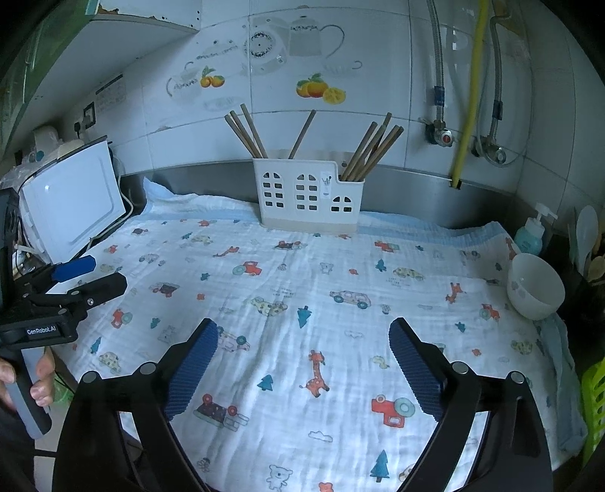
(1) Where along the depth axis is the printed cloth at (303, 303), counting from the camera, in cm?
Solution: It's 29.9 cm away.
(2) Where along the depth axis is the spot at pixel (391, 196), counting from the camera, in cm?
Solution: It's 46.0 cm away.
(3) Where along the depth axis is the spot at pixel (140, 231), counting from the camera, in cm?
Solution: It's 46.2 cm away.
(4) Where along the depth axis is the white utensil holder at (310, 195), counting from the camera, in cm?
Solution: It's 39.4 cm away.
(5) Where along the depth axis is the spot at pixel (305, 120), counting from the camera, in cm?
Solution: It's 42.1 cm away.
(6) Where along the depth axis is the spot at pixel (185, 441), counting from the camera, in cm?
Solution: It's 15.0 cm away.
